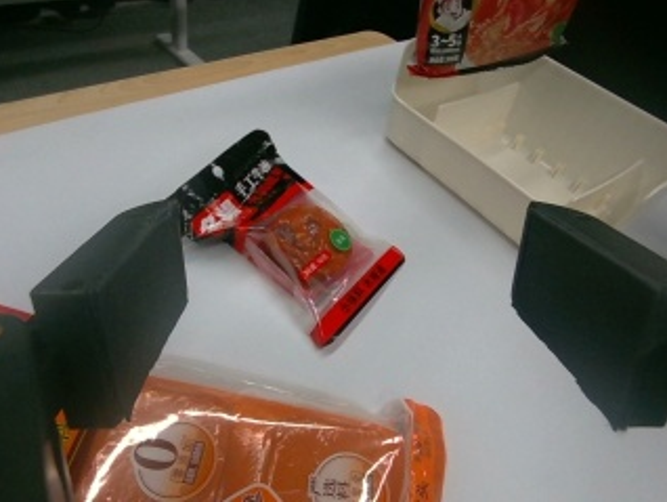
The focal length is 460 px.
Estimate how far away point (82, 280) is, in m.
0.067
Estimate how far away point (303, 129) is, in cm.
44.2
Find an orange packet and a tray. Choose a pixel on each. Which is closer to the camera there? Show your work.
Orange packet: pixel (280, 448), depth ≈ 21.7 cm
Tray: pixel (661, 156), depth ≈ 37.8 cm
Compare the depths: 21.7 < 37.8
Closer to the camera: orange packet
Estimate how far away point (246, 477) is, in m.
0.204
